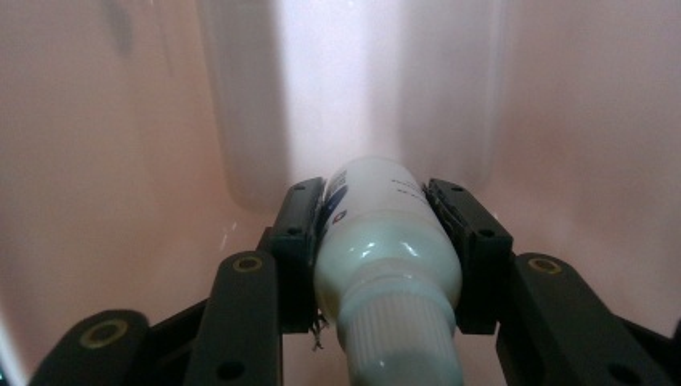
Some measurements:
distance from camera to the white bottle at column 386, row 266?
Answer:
About 2.6 inches
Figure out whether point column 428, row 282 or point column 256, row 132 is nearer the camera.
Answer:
Point column 428, row 282
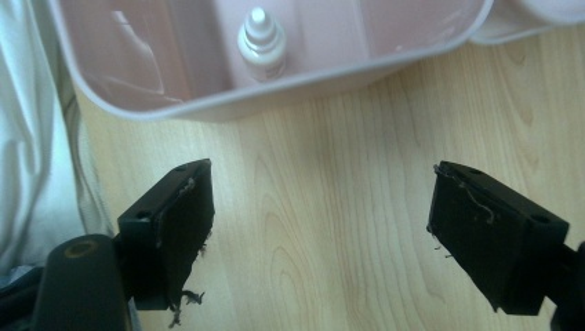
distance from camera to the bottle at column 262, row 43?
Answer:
About 6.4 inches
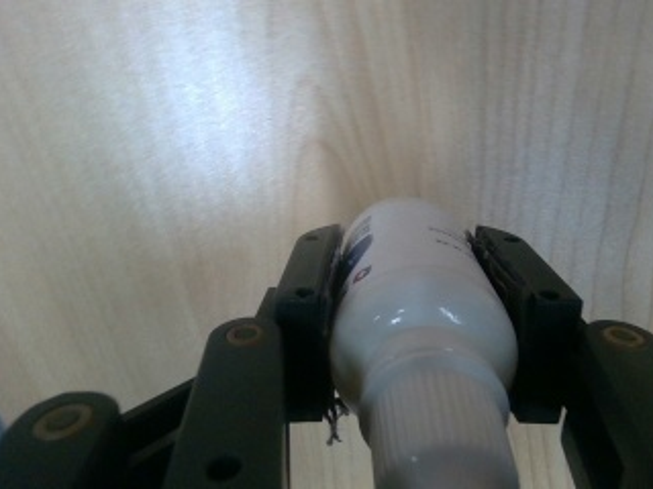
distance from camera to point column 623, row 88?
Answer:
About 4.3 inches
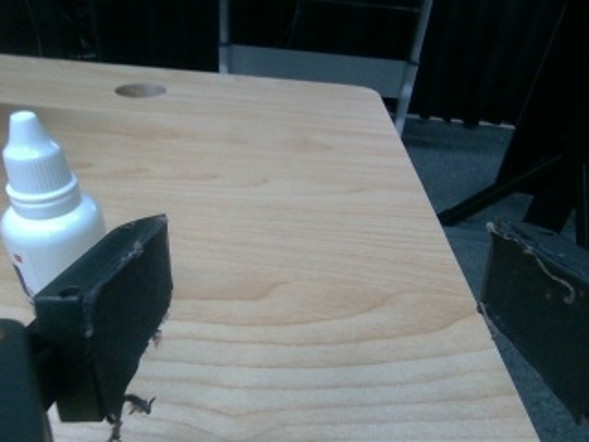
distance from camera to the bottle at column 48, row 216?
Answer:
About 5.0 inches
